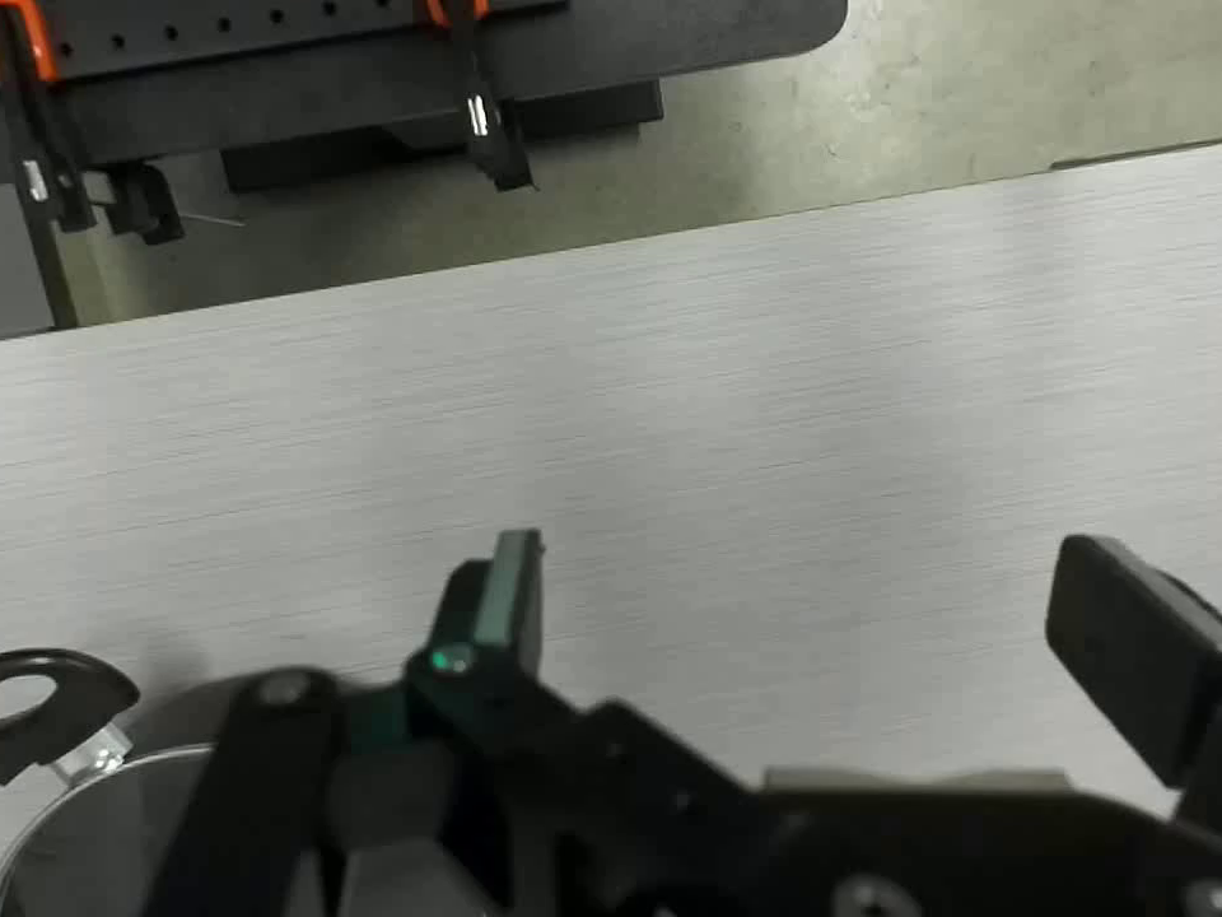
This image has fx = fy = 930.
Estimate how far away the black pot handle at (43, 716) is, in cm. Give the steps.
Physical size ≈ 5.7 cm
Edges: (1, 653), (67, 753)
Size in pixels = √((67 − 1)² + (753 − 653)²) = 120 px
Distance from the camera = focal length × physical size ÷ size in pixels = 930 × 5.7 ÷ 120 = 44.2 cm
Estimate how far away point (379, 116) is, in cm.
48.5
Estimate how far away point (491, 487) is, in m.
0.54
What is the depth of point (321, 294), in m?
0.51
